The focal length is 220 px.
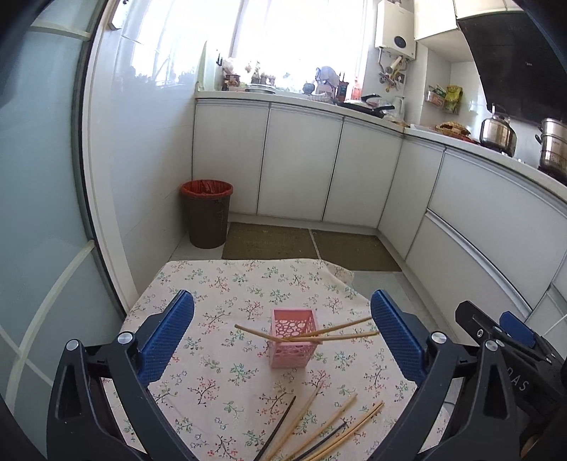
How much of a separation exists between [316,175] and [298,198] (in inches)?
6.77

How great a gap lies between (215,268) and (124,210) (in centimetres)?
34.1

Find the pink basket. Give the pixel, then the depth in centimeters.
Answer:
(289, 355), 32.3 centimeters

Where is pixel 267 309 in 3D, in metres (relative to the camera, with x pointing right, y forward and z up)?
(-0.038, 0.473, -0.174)

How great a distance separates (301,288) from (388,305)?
46.6 cm

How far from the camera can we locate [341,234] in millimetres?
1404

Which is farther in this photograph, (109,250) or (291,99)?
(291,99)

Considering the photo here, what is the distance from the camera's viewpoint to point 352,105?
1148 mm

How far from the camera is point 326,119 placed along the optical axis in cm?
103.9

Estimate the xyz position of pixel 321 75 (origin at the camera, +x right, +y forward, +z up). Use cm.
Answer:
(25.1, 115.2, 102.7)

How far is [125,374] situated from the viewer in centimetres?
4.4

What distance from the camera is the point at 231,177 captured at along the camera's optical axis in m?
1.174

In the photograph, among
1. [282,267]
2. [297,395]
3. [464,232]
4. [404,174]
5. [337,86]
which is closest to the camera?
[297,395]

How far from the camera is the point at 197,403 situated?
253 mm

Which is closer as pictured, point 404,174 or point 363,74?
point 404,174

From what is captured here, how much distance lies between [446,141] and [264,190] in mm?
998

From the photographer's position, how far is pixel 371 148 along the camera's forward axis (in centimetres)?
112.4

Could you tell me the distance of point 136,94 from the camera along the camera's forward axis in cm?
43.9
